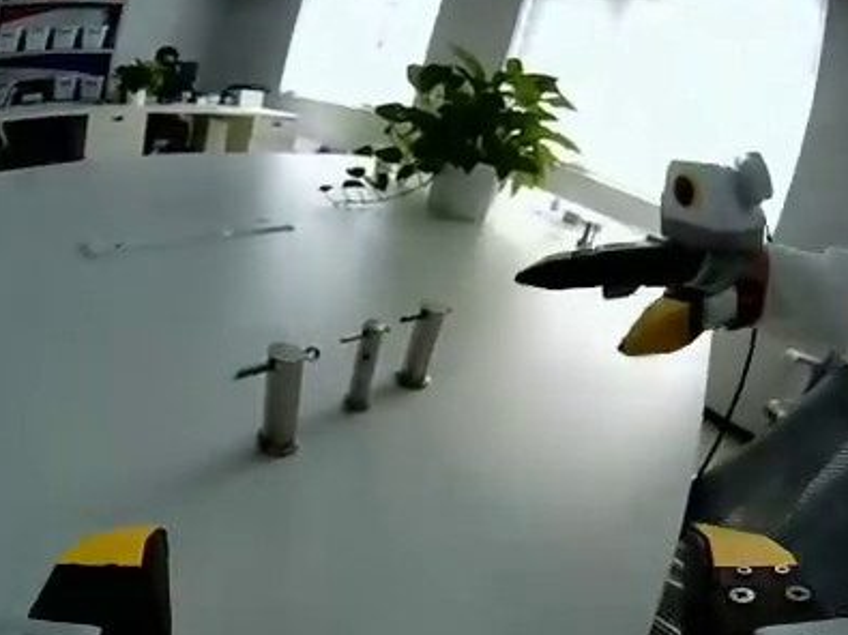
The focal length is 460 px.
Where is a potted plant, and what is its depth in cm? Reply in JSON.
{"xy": [477, 134], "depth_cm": 81.1}
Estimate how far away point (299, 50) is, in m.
3.541
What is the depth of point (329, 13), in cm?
325.7
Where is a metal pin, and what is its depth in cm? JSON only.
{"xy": [428, 318], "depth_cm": 32.7}
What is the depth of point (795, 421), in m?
0.249
